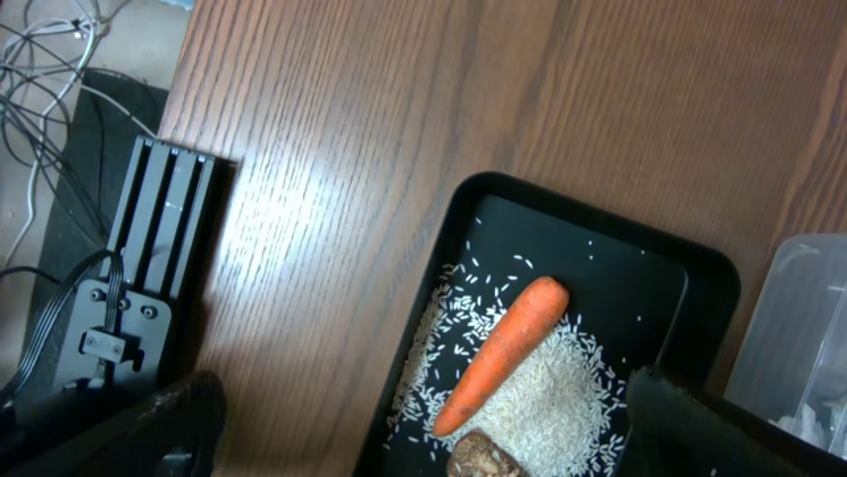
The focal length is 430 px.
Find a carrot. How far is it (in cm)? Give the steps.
Pixel: (524, 326)
Opposite edges: (441, 435), (558, 284)
Apparent span = sqrt((558 - 441)^2 + (435 - 284)^2) = 191 px
Physical span ≈ 13.3 cm
Distance from the camera = focal length * physical span / apparent span = 430 * 13.3 / 191 = 29.9 cm
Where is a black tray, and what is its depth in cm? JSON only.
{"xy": [654, 285], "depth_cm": 29.8}
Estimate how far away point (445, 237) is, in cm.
28.9
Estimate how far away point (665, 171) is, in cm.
29.9
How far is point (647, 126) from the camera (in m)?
0.299
